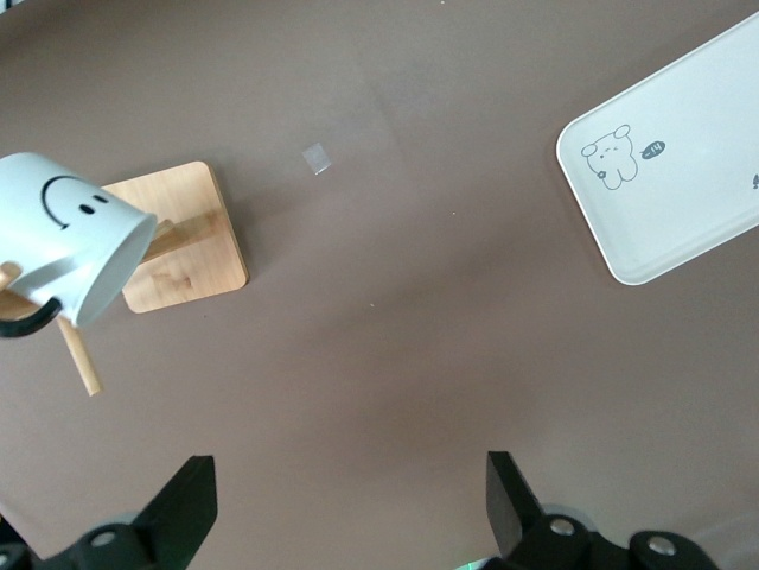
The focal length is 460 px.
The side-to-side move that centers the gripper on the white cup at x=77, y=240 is 16.3 centimeters left.
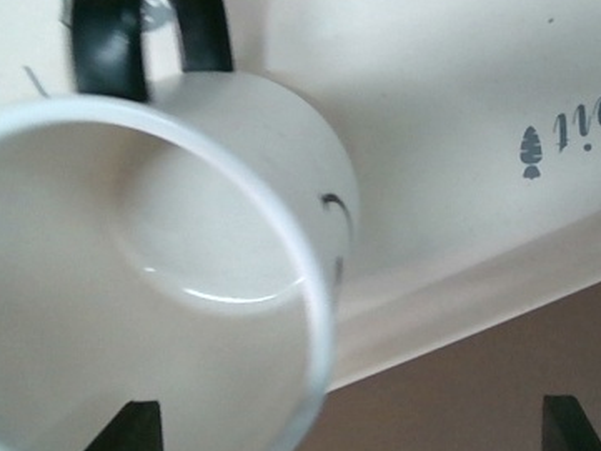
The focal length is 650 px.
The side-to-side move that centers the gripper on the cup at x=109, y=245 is 7.8 centimeters left.
